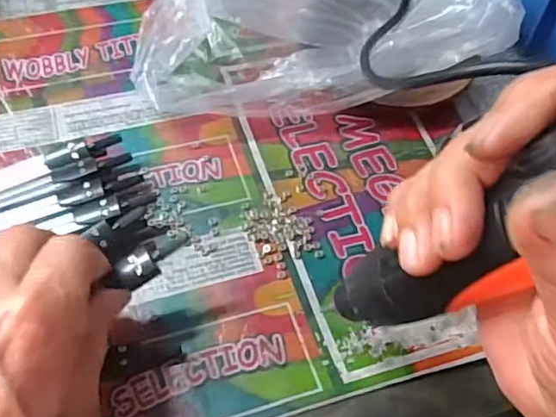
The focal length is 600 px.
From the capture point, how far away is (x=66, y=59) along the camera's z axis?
0.38 meters

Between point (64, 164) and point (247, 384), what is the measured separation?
0.15 meters

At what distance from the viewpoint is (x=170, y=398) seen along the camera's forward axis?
0.875 feet

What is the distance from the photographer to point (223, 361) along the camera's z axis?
279 millimetres

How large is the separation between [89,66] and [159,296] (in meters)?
0.17

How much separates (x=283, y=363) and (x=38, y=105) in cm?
21.5

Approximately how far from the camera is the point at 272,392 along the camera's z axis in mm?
269

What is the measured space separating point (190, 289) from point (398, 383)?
110mm

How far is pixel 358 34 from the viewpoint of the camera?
39.3 cm

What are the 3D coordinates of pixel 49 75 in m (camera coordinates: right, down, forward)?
(-0.143, -0.083, 0.375)

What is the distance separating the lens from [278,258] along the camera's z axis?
313 mm

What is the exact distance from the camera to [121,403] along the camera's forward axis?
10.46 inches

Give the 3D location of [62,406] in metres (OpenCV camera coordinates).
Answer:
(-0.070, 0.065, 0.194)

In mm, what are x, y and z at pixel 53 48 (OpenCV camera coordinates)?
(-145, -103, 388)

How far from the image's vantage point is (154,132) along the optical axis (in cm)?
35.5

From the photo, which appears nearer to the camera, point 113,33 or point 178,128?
point 178,128

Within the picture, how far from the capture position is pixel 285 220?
32.6 cm

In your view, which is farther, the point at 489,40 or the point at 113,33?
the point at 113,33

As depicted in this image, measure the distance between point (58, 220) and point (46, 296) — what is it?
10.7cm

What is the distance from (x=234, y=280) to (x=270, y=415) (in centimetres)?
7.1
